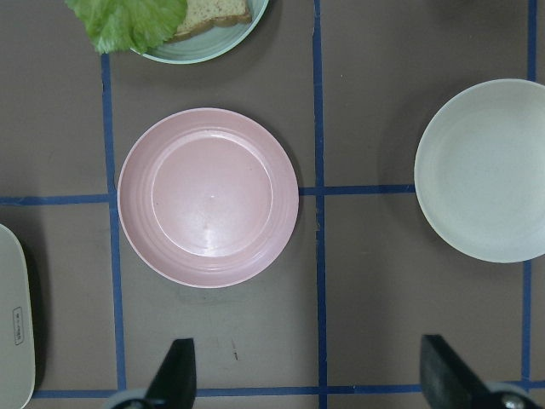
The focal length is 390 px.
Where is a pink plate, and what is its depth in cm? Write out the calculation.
Position in the image: (209, 196)
Edges: (117, 198), (297, 198)
Size in pixels = 297 - 117 = 180 px
Real size ~ 20.4 cm
Depth = focal length * real size / size in pixels = 390 * 20.4 / 180 = 44.2 cm
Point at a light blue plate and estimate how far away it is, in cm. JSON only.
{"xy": [207, 46], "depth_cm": 44.5}
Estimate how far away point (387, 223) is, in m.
0.465
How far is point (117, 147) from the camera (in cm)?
46.5
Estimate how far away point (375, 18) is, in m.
0.450
